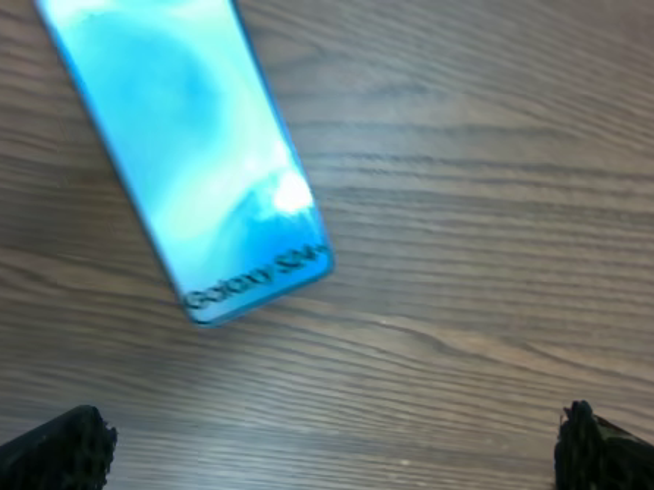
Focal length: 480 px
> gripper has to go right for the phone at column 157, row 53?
nope
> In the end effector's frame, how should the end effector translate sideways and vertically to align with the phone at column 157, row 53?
left by 7.6 centimeters and up by 6.4 centimeters
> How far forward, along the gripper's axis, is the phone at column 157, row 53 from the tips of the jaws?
around 14.6 centimeters
